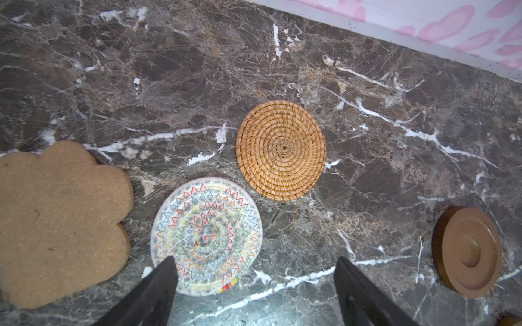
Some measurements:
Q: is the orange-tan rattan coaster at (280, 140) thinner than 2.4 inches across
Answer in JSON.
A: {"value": false}
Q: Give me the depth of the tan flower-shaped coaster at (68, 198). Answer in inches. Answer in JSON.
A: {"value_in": 6.2}
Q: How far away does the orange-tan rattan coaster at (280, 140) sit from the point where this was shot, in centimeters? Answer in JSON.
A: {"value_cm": 20.7}
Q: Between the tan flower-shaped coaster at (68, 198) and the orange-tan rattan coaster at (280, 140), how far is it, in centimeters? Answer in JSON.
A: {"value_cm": 20.3}
